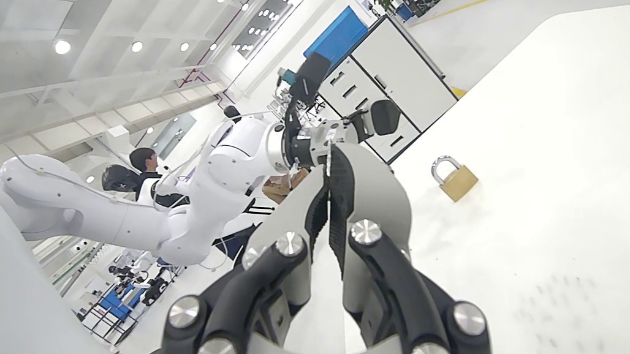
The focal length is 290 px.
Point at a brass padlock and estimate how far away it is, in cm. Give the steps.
Location: (459, 181)
Opposite edges: (440, 187), (462, 165)
Size in the image = sqrt((462 - 440)^2 + (187 - 165)^2) = 31 px
Physical size: about 4.1 cm
Distance = focal length * physical size / size in the image = 290 * 4.1 / 31 = 38.4 cm
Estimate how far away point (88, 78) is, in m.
4.23
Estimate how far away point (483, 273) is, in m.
0.29
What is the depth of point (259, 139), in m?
0.44
